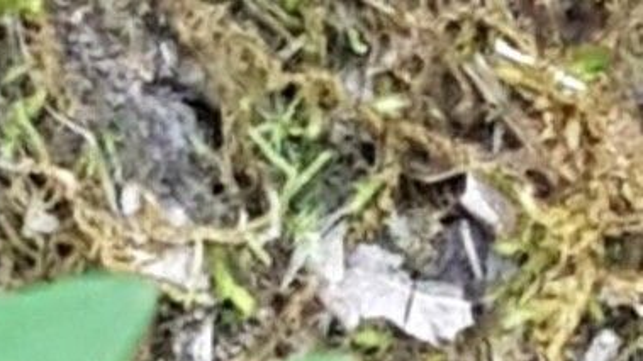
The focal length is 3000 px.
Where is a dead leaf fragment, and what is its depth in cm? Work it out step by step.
Location: (387, 292)
Edges: (313, 260), (470, 326)
Apparent size = √((470 − 313)² + (326 − 260)²) = 170 px
Physical size ≈ 1.0 cm
Distance = focal length × physical size ÷ apparent size = 3000 × 1.0 ÷ 170 = 17.6 cm
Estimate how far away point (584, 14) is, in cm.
18.2
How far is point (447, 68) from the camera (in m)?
0.181
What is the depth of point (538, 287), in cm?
18.1
